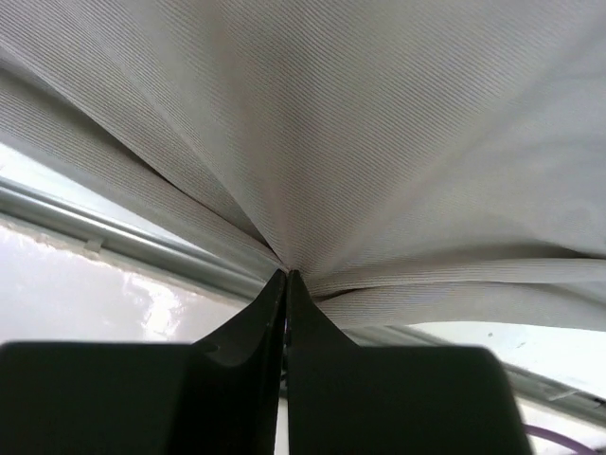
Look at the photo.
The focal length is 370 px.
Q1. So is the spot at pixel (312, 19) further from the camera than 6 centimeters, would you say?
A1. Yes

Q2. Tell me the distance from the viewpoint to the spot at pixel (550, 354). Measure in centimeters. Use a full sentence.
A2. The camera is separated from the spot at pixel (550, 354) by 28.3 centimeters.

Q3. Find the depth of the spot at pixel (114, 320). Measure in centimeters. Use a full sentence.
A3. From where the picture was taken, the spot at pixel (114, 320) is about 26.1 centimeters away.

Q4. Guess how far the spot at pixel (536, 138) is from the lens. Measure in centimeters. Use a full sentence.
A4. In this image, the depth of the spot at pixel (536, 138) is roughly 15.1 centimeters.

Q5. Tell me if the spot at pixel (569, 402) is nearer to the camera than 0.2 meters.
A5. No

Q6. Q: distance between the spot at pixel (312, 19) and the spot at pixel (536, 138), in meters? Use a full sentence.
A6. The real-world distance between the spot at pixel (312, 19) and the spot at pixel (536, 138) is approximately 0.103 meters.

